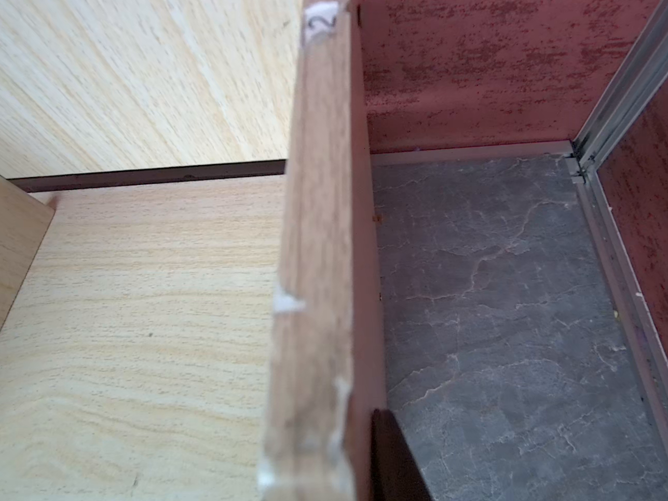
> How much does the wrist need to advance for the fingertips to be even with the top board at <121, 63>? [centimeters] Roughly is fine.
8 centimeters or so.
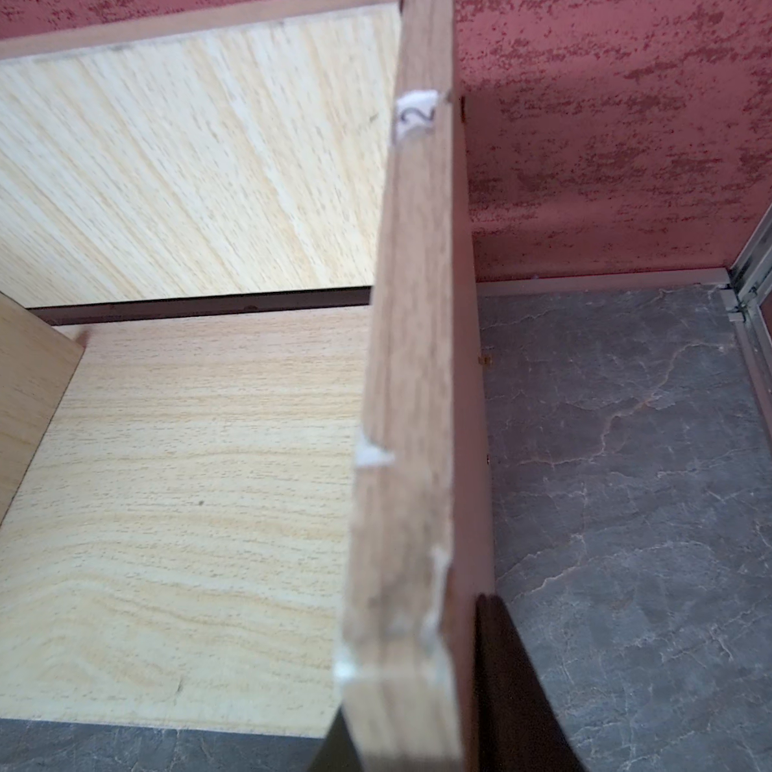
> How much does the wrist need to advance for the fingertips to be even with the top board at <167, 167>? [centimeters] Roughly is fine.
8 centimeters or so.
